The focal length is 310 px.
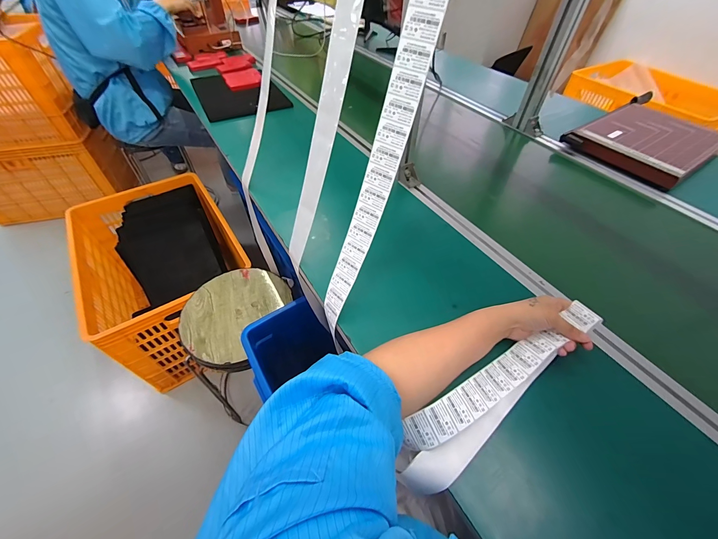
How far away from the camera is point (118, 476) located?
1.057m

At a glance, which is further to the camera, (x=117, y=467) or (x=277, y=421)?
(x=117, y=467)

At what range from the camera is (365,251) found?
16.69 inches

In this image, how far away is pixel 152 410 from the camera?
1188 millimetres

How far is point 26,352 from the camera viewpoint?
1.462 m

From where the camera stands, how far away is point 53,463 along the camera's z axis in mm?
1398

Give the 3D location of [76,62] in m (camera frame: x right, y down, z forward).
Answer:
(-0.945, -0.690, 1.029)

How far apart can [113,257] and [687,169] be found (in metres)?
1.796

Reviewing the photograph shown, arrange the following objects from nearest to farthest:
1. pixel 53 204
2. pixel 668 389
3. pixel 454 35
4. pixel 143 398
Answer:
pixel 668 389
pixel 143 398
pixel 53 204
pixel 454 35

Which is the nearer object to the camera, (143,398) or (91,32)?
(91,32)

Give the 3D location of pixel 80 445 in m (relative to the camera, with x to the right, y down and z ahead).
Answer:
(-1.353, 0.857, 1.498)

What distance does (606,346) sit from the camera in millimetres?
452

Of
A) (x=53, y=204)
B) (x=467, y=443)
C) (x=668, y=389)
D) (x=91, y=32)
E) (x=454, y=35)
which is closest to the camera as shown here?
(x=467, y=443)

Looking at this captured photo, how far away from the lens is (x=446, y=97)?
101.0 centimetres

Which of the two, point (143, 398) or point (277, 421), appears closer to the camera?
point (277, 421)

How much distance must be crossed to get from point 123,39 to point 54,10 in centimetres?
17.8

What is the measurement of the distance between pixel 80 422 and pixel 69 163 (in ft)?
4.160

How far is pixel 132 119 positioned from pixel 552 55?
1401mm

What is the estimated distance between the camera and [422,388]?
1.158 ft

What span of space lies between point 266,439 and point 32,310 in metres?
1.968

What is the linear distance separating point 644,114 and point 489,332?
86.9cm

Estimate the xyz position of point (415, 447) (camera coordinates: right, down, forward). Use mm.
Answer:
(66, 208, 360)

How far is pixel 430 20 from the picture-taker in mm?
304
